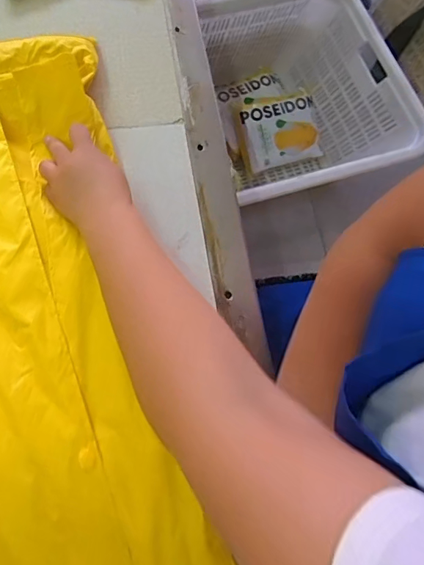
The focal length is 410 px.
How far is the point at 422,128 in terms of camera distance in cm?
121.1

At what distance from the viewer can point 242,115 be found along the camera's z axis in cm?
141.2

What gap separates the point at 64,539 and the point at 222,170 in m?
0.391

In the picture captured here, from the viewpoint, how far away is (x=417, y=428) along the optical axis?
25.8cm

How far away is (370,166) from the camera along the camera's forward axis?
112.7cm

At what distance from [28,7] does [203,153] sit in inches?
12.97

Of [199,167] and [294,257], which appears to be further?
[294,257]

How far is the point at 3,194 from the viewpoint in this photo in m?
0.404

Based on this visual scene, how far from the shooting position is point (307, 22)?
132.5 centimetres

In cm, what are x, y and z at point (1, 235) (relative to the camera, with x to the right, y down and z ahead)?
(-21.6, -4.8, 39.6)

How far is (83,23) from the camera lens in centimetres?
49.1

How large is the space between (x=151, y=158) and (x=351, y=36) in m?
1.127

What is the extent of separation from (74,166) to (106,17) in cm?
28.0

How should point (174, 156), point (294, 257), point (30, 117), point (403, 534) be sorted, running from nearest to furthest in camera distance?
point (403, 534), point (30, 117), point (174, 156), point (294, 257)

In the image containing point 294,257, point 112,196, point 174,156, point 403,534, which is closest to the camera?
point 403,534

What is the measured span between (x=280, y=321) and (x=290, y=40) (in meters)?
1.162

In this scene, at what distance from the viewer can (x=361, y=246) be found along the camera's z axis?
380 millimetres

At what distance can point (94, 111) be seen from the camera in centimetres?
45.0

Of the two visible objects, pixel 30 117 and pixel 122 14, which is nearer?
pixel 30 117

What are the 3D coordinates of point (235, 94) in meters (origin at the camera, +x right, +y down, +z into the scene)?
(0.091, -0.700, 1.448)

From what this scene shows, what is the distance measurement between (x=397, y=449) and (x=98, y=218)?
262 millimetres

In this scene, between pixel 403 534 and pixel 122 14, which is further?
pixel 122 14

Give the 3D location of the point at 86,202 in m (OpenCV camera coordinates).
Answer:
(-0.124, -0.081, 0.387)
